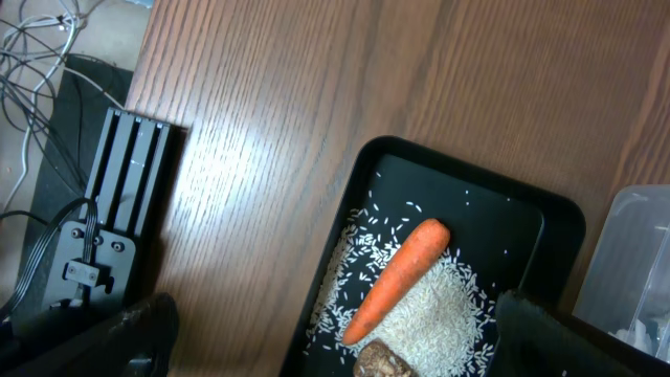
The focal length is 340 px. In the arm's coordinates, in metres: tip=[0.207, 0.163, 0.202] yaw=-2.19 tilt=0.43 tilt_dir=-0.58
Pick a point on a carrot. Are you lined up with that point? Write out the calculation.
Carrot: at (412, 261)
Going straight down, the gripper lands at: (340, 222)
Offset right in the image ≈ 0.061 m
Offset up in the image ≈ -0.030 m
Image right, in the arm's axes = (cos(yaw), sin(yaw)) = (cos(-2.19), sin(-2.19)) = (-0.580, -0.814)
Image up, in the arm's axes = (-sin(yaw), cos(yaw)) = (0.814, -0.580)
Move = offset right × image right + offset up × image up = 0.061 × (-0.580, -0.814) + (-0.030) × (0.814, -0.580) = (-0.060, -0.032) m
Goal = tip + move = (0.207, 0.163) + (-0.060, -0.032) = (0.147, 0.131) m
Length of the move = √((-0.060)² + (-0.032)²) = 0.068 m
Lined up (within 0.02 m)? 0.068 ≥ 0.02, so no
